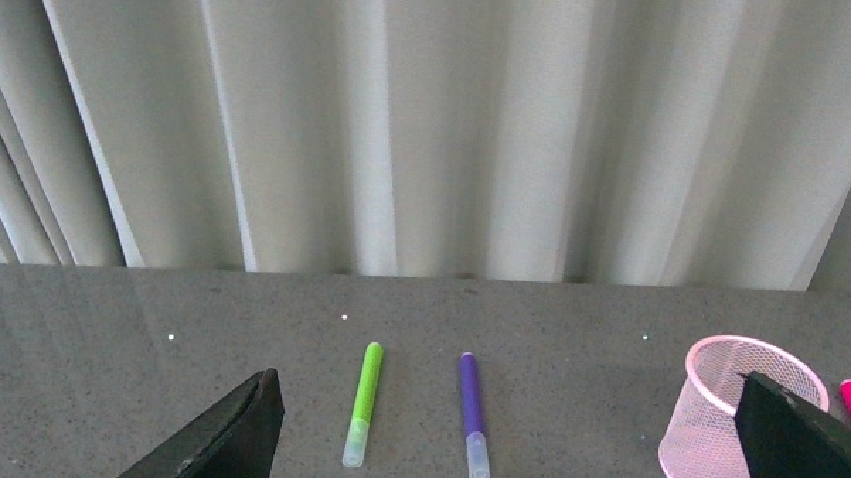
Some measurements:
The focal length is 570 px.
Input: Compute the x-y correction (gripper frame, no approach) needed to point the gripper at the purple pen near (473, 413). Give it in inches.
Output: 0.3 inches to the right and 10.2 inches down
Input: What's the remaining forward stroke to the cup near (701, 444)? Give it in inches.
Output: 7.6 inches
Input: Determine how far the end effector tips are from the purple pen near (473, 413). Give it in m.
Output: 0.373 metres
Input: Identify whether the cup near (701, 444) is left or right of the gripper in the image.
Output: Right
